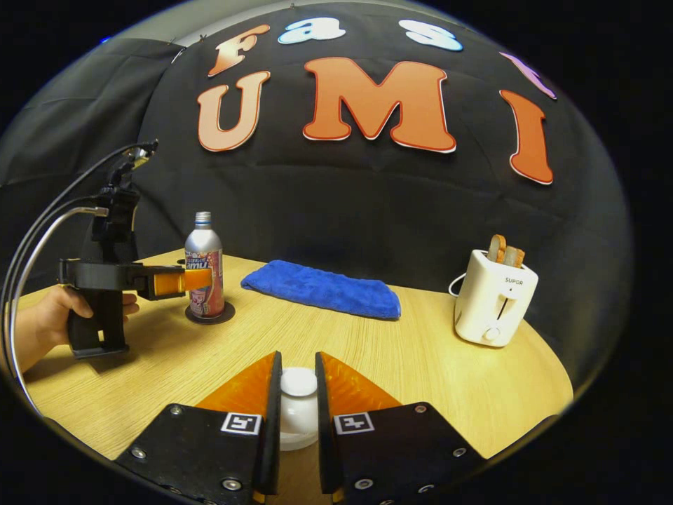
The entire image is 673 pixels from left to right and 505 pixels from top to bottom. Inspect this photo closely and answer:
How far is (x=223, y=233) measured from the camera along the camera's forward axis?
0.701m

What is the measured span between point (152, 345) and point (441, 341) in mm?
492

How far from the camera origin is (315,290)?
1.645 ft

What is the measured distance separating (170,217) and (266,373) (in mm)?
958

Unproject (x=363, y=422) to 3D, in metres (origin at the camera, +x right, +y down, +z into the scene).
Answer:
(0.015, 0.076, 0.065)

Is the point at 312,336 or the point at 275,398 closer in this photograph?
the point at 275,398

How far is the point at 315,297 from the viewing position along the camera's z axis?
0.475m

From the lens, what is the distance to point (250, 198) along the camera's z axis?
0.629 metres

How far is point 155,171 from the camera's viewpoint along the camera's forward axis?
0.701m

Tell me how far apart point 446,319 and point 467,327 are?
9.4 cm

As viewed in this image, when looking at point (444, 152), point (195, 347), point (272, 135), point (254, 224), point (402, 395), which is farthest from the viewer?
point (254, 224)

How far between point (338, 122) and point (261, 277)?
500mm

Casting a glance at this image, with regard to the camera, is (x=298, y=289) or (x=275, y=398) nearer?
(x=275, y=398)

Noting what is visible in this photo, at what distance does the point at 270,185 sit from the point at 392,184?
33.9cm

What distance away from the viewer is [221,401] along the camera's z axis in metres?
0.075

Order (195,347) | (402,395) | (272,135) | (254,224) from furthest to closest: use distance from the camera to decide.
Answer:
(254,224)
(272,135)
(195,347)
(402,395)

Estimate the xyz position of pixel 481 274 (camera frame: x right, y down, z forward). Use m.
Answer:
(0.265, 0.041, 0.341)

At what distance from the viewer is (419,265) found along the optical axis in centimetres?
57.0

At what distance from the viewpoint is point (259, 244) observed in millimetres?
677

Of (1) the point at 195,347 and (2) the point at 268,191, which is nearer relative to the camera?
(1) the point at 195,347

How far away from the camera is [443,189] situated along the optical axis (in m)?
0.483

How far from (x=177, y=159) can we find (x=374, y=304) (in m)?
0.909

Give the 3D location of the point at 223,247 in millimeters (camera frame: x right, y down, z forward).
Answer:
(-394, -20, 720)
